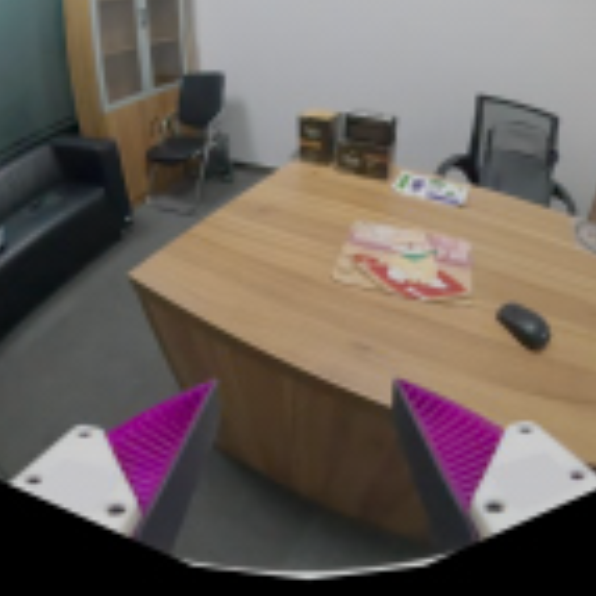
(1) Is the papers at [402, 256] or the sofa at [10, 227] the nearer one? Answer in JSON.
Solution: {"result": "papers"}
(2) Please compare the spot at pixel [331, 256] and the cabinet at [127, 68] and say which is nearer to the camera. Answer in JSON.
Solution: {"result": "spot at pixel [331, 256]"}
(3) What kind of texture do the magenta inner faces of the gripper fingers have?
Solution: They are covered in ridges that look like parallel lines.
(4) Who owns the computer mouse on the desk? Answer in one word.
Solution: Unknown
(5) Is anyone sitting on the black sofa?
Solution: No, nobody is.
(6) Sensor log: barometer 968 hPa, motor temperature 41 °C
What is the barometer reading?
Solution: 968 hPa
